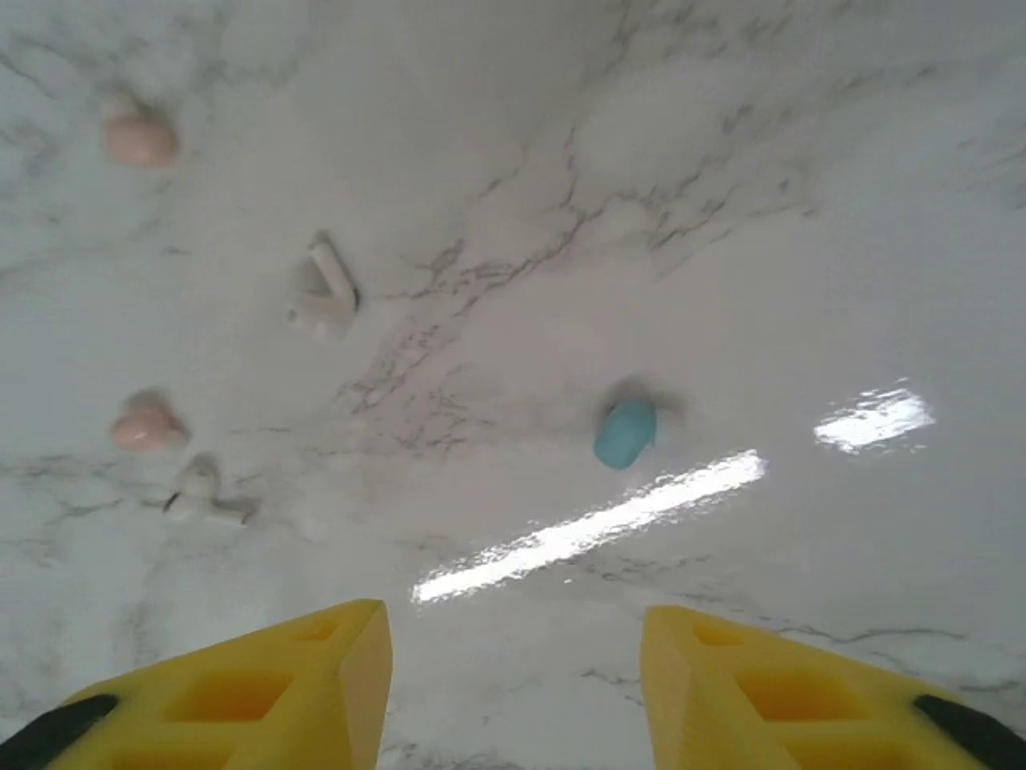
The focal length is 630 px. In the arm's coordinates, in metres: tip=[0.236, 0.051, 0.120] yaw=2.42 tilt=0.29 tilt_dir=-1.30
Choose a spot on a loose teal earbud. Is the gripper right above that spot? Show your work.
Loose teal earbud: pixel (626, 432)
Spot straight below the gripper: (606, 395)
Error right in the picture ≈ 0.007 m
Error up in the picture ≈ -0.006 m
Picture right, in the arm's axes = (cos(yaw), sin(yaw)) = (cos(2.42), sin(2.42)) = (-0.751, 0.661)
Picture up, in the arm's axes = (-sin(yaw), cos(yaw)) = (-0.661, -0.751)
Move = error right × picture right + error up × picture up = 0.007 × (-0.751, 0.661) + (-0.006) × (-0.661, -0.751) = (-0.001, 0.009) m
New position = tip + move = (0.236, 0.051) + (-0.001, 0.009) = (0.235, 0.060) m
Length of the move = √((-0.001)² + 0.009²) = 0.009 m
Lined up (within 0.02 m)? 0.009 < 0.02, so yes
